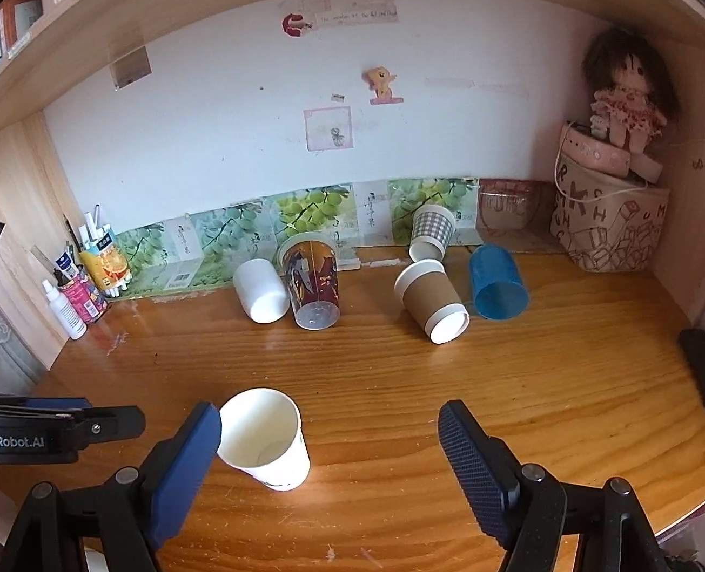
Q: between the patterned bag at (608, 226) and point (600, 368) which is further from camera
A: the patterned bag at (608, 226)
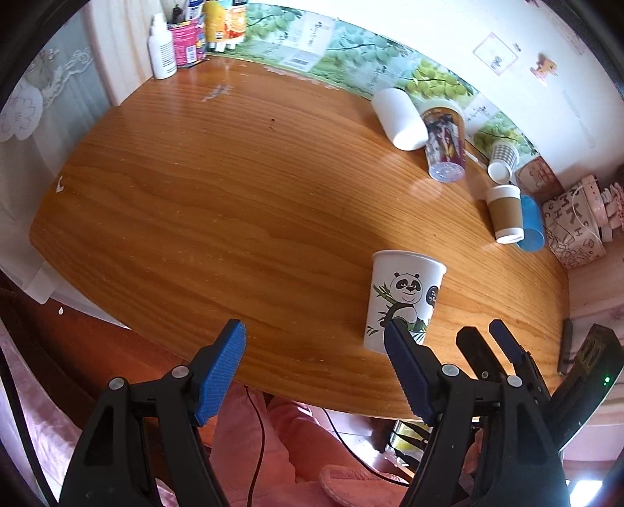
Q: between the wooden table at (234, 218) and point (430, 135) which is further from camera
A: point (430, 135)
